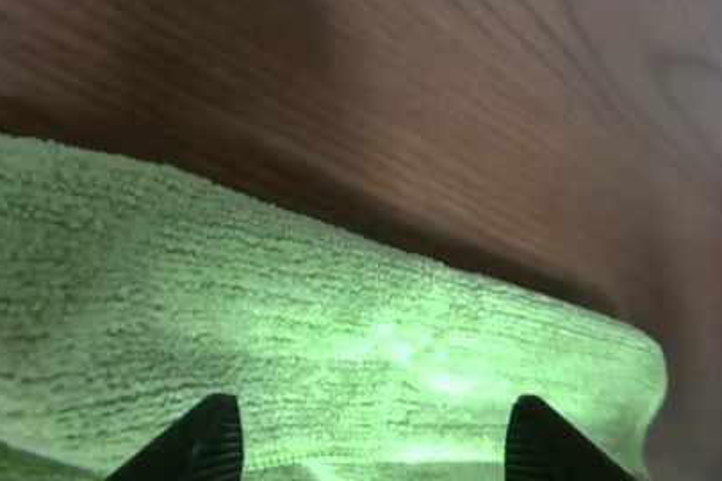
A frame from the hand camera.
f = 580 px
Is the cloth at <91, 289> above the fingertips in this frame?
Yes
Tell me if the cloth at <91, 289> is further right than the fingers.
No
